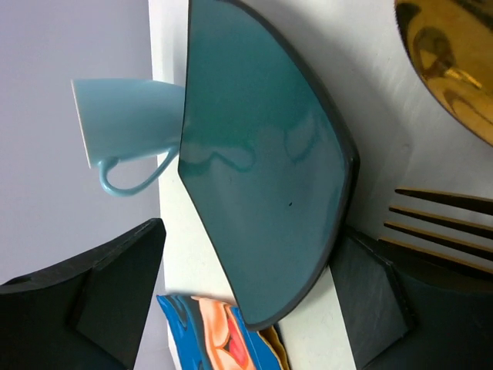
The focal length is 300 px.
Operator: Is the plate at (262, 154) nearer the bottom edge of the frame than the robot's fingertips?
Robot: No.
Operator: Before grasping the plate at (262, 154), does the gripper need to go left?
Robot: No
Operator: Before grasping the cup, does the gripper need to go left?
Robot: Yes
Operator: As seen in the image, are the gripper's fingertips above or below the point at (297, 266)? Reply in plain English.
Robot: In the image, the gripper's fingertips are above the point at (297, 266).
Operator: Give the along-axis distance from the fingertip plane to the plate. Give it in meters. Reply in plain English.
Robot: Roughly 0.045 meters ahead of the tips.
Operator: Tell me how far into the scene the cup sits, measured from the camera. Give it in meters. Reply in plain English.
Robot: It's roughly 0.272 meters from the lens.
